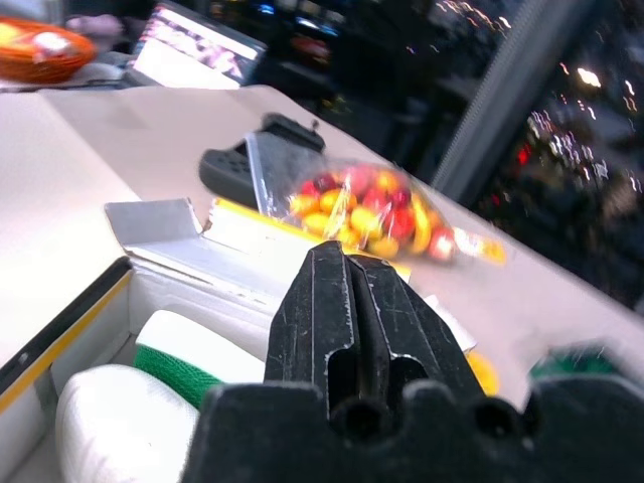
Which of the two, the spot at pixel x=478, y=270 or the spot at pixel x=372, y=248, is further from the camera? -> The spot at pixel x=478, y=270 is the more distant one.
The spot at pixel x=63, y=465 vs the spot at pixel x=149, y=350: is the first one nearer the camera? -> yes
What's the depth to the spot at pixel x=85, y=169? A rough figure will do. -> About 40cm from the camera.
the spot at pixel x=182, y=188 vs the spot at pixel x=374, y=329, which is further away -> I'd go with the spot at pixel x=182, y=188.
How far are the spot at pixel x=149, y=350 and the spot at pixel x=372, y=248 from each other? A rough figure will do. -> Looks like 24cm.
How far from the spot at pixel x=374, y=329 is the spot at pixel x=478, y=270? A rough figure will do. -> My estimate is 45cm.
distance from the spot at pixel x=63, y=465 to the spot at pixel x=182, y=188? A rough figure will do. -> Roughly 32cm.
